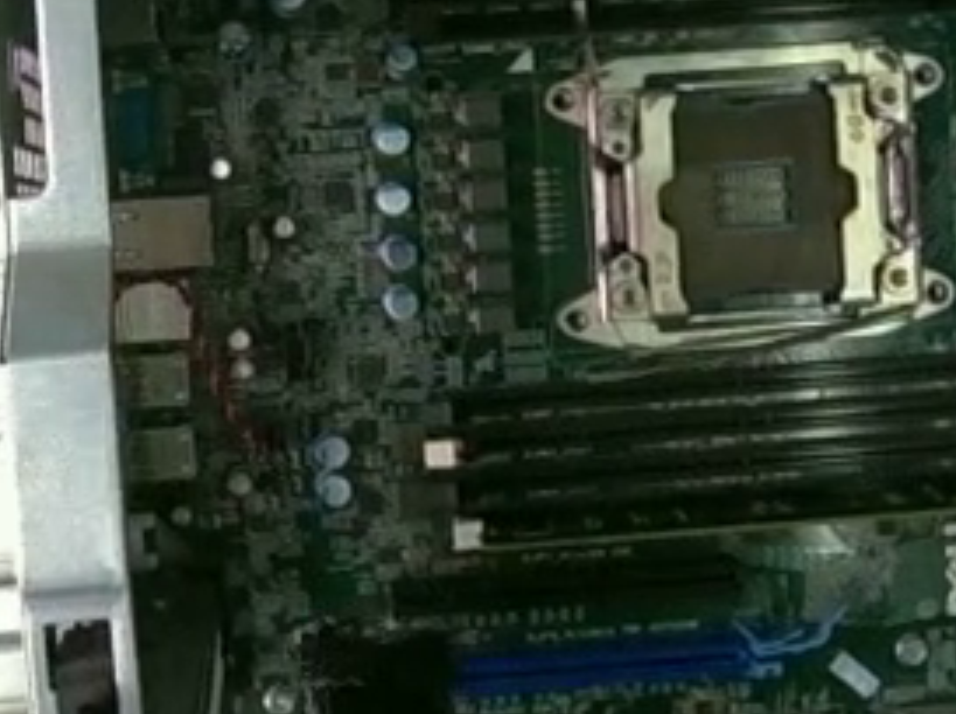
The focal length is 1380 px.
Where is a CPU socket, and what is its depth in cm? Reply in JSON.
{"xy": [758, 215], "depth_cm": 35.0}
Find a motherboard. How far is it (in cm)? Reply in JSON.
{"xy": [702, 285], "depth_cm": 35.1}
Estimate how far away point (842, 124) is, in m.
0.35
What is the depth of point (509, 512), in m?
0.35
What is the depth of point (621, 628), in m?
0.35
